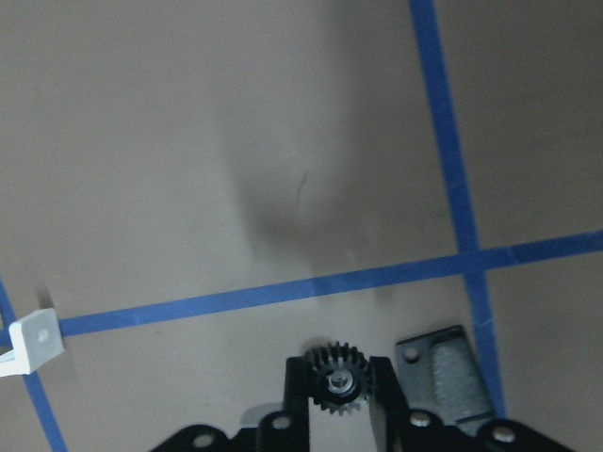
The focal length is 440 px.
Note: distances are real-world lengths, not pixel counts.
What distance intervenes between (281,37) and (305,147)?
4.7 cm

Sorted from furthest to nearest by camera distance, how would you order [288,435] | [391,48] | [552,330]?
[552,330] → [391,48] → [288,435]

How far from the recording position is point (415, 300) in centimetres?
20.4

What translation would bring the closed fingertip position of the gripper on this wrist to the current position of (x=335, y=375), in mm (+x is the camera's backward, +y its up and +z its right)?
(9, 6, -1)

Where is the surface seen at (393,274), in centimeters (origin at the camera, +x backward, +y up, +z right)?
(-20.2, -2.3, 4.1)

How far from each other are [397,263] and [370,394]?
0.222ft

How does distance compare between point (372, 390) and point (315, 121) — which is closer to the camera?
point (372, 390)

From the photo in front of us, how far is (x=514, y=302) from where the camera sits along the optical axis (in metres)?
0.201

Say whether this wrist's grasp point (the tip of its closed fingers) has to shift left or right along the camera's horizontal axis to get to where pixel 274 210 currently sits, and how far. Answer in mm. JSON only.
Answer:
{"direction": "left", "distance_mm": 26}

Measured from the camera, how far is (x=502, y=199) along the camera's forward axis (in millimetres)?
191

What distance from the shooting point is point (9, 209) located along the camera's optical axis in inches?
8.15

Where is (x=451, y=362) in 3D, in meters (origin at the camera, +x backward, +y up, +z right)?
(-0.209, -0.066, 0.070)

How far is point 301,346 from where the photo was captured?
212mm

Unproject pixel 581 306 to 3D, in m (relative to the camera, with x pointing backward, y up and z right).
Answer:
(-0.199, -0.037, 0.127)

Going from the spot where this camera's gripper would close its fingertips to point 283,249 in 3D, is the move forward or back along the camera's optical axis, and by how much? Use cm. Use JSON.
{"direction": "forward", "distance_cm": 4.2}

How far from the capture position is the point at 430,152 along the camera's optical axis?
0.622 feet

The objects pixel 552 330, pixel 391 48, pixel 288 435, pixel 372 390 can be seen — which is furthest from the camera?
pixel 552 330

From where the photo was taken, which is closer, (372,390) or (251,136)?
(372,390)

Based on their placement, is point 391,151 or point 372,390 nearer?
point 372,390

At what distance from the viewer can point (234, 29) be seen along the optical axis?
7.24 inches

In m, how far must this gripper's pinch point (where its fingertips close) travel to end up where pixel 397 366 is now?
0.062

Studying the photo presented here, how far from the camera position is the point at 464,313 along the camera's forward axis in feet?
0.668

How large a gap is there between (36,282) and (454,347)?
206 mm

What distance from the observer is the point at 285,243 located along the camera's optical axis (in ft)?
0.661

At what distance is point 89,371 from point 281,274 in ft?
0.371

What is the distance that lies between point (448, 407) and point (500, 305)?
57 mm
